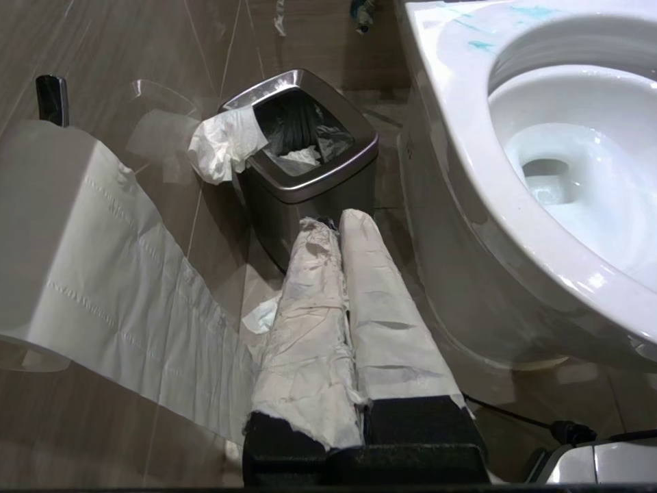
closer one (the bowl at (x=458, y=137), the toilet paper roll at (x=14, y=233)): The toilet paper roll
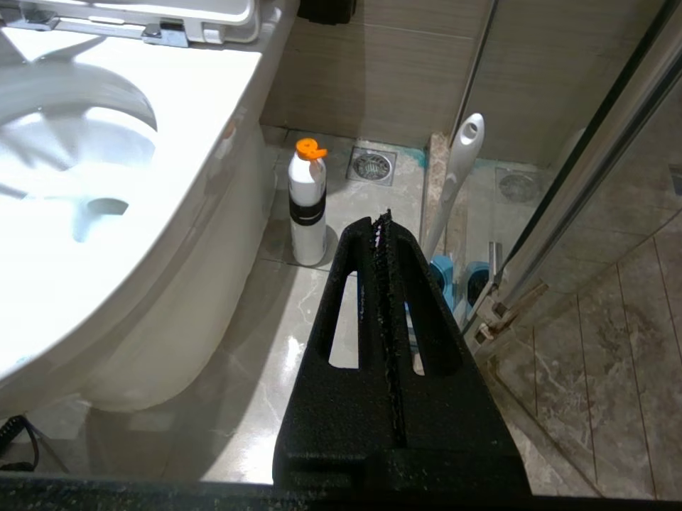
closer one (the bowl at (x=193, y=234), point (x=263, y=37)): The bowl at (x=193, y=234)
